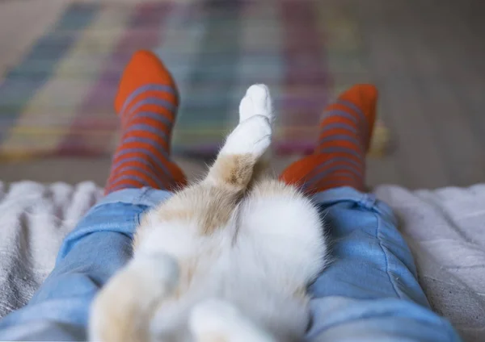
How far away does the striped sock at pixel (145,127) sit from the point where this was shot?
The striped sock at pixel (145,127) sits about 1.225 m away.

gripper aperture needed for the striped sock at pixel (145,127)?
It's about 0.078 m across.

